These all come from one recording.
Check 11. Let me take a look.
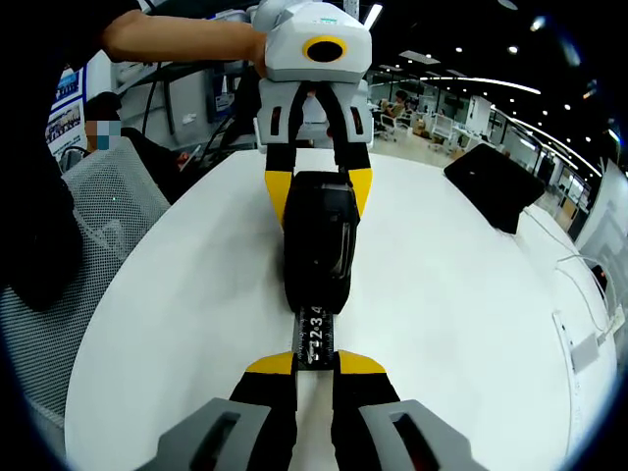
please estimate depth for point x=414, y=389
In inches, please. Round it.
4 inches.

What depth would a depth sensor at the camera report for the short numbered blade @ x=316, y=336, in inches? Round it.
5 inches.

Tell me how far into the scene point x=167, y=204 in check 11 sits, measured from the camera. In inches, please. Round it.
11 inches.

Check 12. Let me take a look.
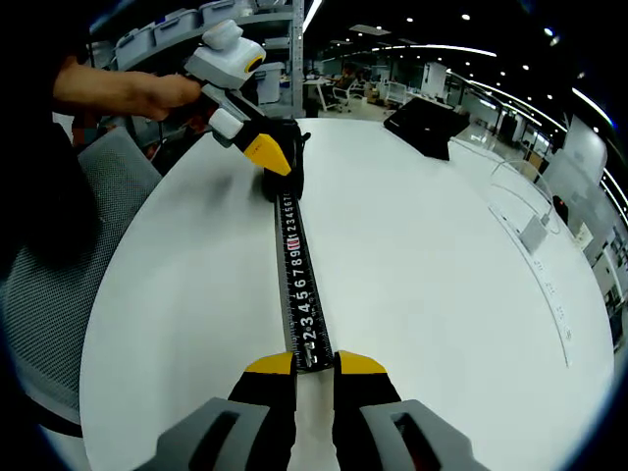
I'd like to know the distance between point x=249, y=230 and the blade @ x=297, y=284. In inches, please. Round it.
4 inches.

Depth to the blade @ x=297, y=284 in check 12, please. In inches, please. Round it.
6 inches.

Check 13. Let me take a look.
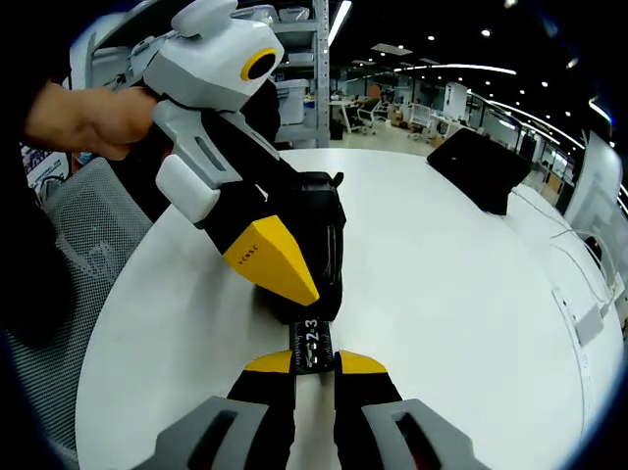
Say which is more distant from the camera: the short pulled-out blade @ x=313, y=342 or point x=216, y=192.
The short pulled-out blade @ x=313, y=342.

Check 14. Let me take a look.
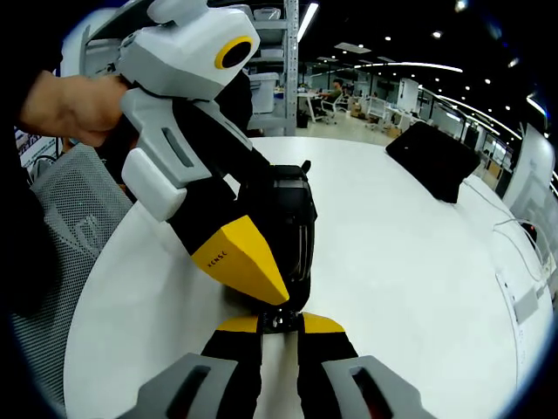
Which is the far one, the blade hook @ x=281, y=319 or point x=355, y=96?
Point x=355, y=96.

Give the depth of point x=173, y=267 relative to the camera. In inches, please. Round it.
6 inches.

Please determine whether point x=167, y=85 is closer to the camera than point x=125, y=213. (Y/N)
Y.

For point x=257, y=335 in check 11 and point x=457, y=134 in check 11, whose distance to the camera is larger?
Point x=457, y=134 in check 11.

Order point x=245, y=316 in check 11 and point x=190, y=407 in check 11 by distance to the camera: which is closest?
Point x=190, y=407 in check 11.

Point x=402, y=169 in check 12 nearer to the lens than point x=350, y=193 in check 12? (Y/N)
N.

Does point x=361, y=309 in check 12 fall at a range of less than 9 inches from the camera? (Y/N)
Y.

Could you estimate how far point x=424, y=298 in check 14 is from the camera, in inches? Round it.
5 inches.

